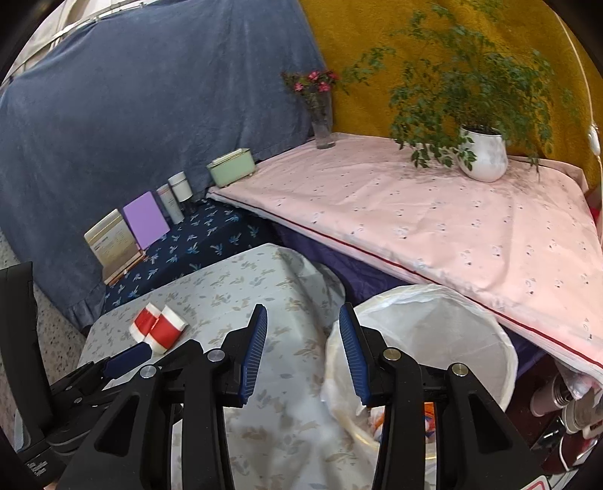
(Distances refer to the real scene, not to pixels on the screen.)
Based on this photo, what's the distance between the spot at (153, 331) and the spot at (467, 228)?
The segment joining the spot at (153, 331) and the spot at (467, 228) has a length of 62.0 cm.

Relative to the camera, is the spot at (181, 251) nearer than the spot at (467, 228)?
no

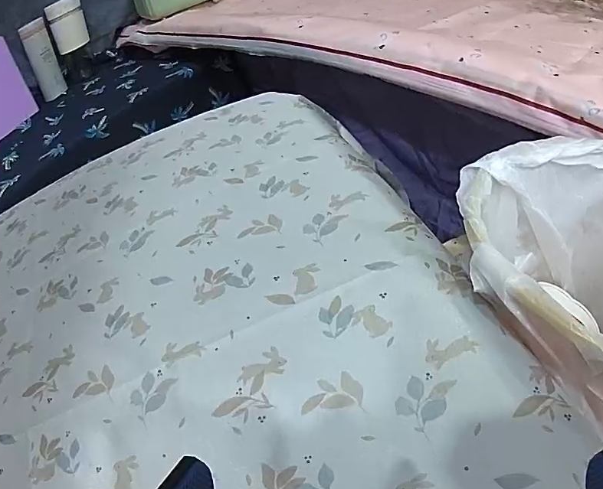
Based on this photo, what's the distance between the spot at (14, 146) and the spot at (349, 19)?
The segment joining the spot at (14, 146) and the spot at (349, 19) has a length of 63.6 cm.

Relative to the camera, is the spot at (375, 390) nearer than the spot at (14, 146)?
yes

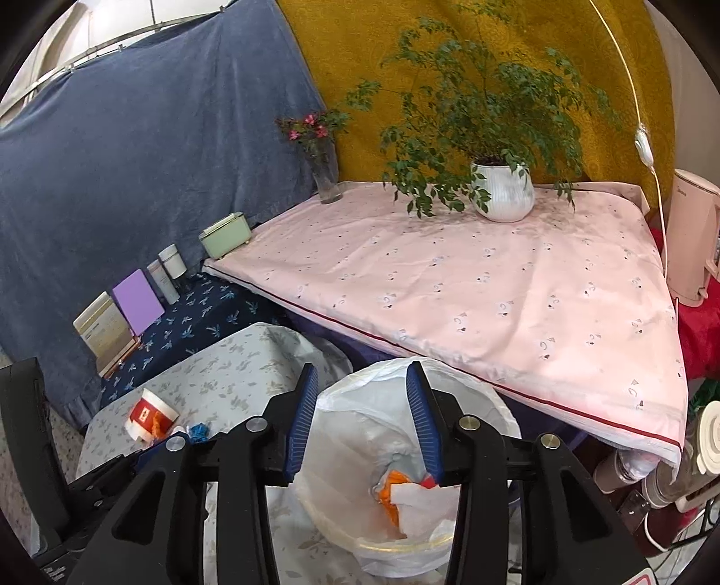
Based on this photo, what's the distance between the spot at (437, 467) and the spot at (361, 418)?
The segment joining the spot at (437, 467) and the spot at (361, 418) has a length of 32.7 cm.

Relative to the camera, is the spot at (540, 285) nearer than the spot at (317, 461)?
no

